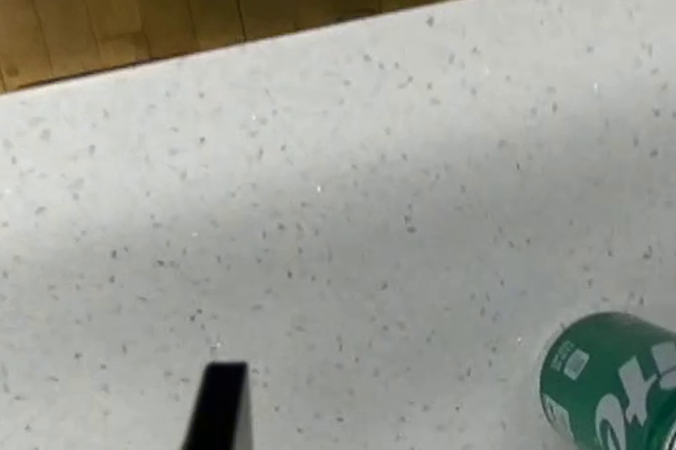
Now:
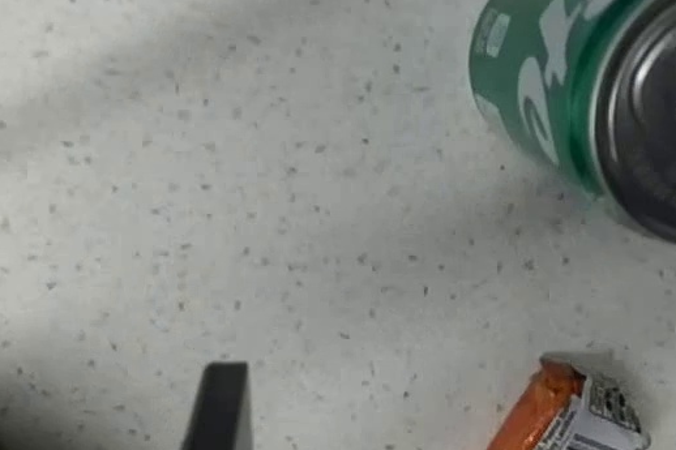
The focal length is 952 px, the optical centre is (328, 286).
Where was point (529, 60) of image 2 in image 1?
[609, 396]
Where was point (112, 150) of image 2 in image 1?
[284, 381]
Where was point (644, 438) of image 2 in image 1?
out of view
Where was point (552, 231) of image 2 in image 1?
out of view
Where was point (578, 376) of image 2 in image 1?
out of view
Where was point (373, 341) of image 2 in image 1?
out of view
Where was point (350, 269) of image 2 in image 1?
out of view
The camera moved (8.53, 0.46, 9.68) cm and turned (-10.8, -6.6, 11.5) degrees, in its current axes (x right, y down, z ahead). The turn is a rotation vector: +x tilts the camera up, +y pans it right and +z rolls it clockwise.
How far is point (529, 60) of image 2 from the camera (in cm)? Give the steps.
In image 1: (609, 396)
Lens distortion: small
Without the rotation = (609, 396) rotated by (10.8, 6.6, -11.5) degrees = (732, 146)
Shift in x = 732 − 529 = 203 px
Pixels from centre = 732 − 328 = 404 px
Depth = (focal length × move right − pixels from centre × move ahead) / shift = (952 × 8.53 − 404 × 9.68) / 203 = (8120.56 − 3910.72) / 203 = 4209.84 / 203 = 20.7 cm
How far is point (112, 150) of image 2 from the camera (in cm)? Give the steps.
In image 1: (284, 381)
Lens distortion: small
Without the rotation = (284, 381) rotated by (10.8, 6.6, -11.5) degrees = (395, 198)
Shift in x = 395 − 112 = 283 px
Pixels from centre = 395 − 328 = 67 px
Depth = (focal length × move right − pixels from centre × move ahead) / shift = (952 × 8.53 − 67 × 9.68) / 283 = (8120.56 − 648.56) / 283 = 7472 / 283 = 26.4 cm
